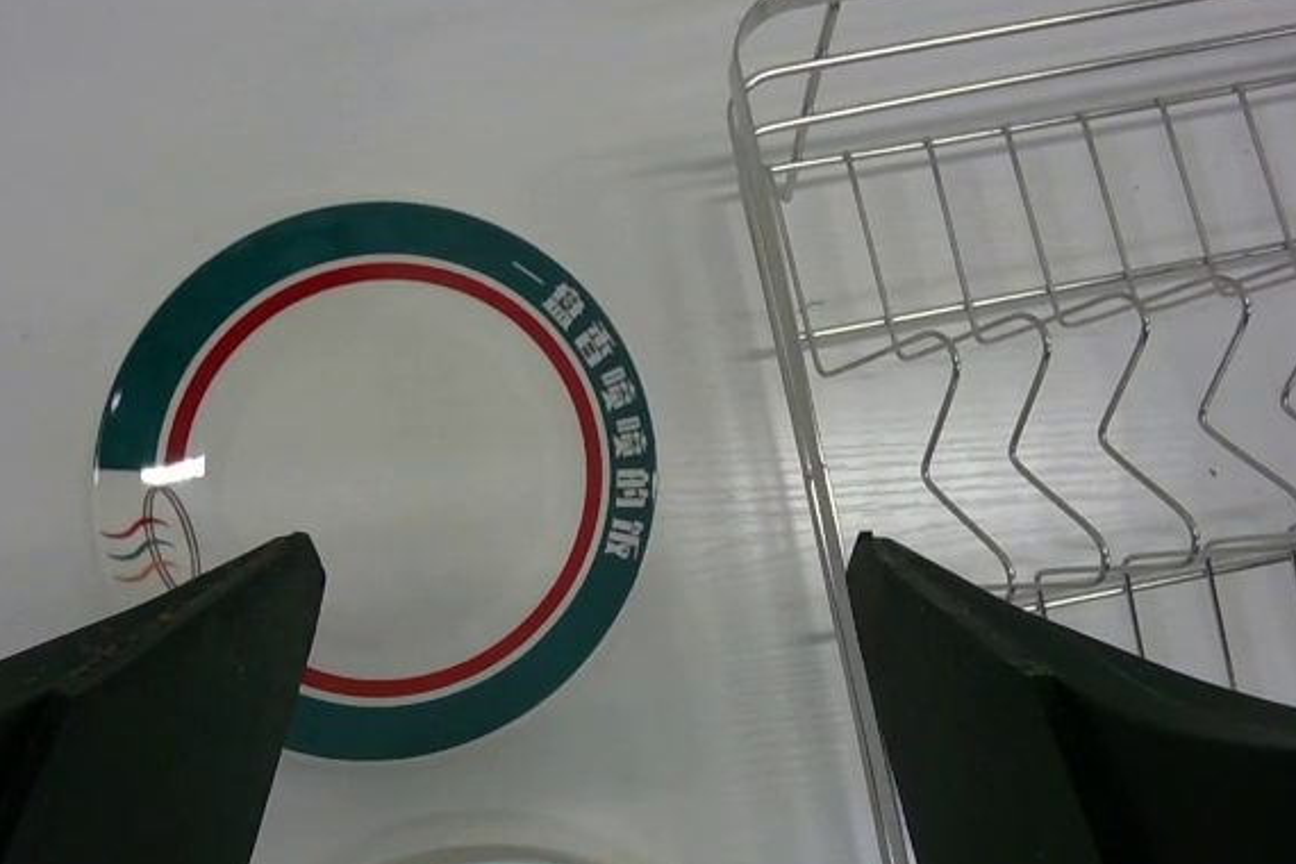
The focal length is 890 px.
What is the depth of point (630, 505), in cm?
31.7
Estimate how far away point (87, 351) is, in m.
0.34
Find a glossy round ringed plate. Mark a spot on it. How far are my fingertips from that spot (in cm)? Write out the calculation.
Where the fingertips would meet: at (579, 555), depth ≈ 14.9 cm
Glossy round ringed plate: at (387, 380), depth ≈ 33.3 cm
Ahead = object depth - fingertip depth = 33.3 - 14.9 = 18.4 cm
Right of the fingertips ≈ -8.0 cm
Down from the fingertips ≈ -4.2 cm
Straight-line distance = √(ahead² + right² + down²) = √(18.4² + (-8.0)² + (-4.2)²) = 20.5 cm
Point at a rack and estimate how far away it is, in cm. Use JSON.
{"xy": [1037, 192], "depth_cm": 34.7}
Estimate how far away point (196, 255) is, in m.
0.34
